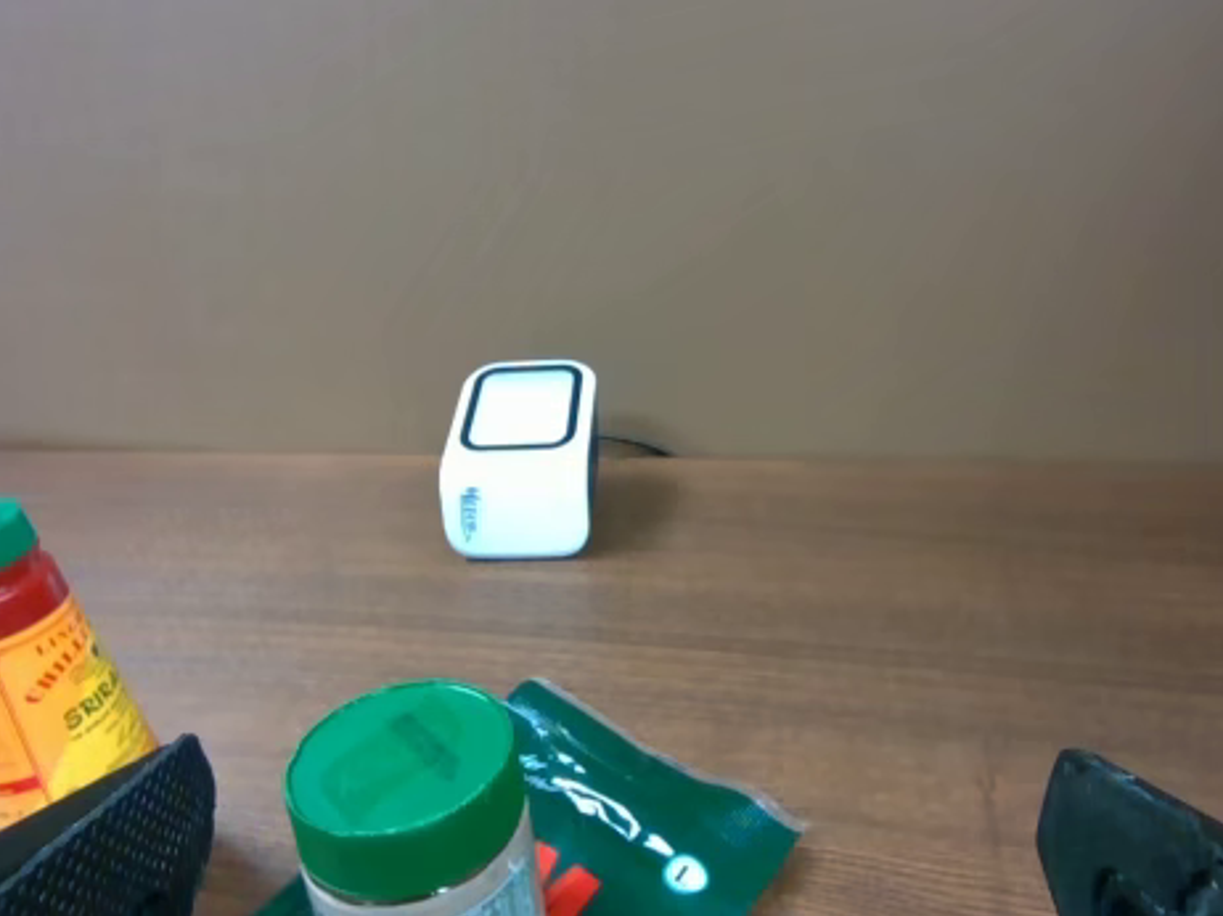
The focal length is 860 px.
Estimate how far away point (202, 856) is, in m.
0.094
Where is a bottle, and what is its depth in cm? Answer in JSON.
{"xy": [38, 724], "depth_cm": 27.0}
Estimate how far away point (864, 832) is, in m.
0.319
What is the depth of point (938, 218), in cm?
54.2
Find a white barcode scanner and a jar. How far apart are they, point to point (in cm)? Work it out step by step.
White barcode scanner: at (520, 438), depth ≈ 52.4 cm
Jar: at (403, 784), depth ≈ 23.1 cm
Offset across the image ≈ 10.6 cm
Depth offset = 52.4 - 23.1 = 29.3 cm
Distance = sqrt(offset across the image^2 + depth offset^2) = sqrt(10.6^2 + 29.3^2) = 31.2 cm
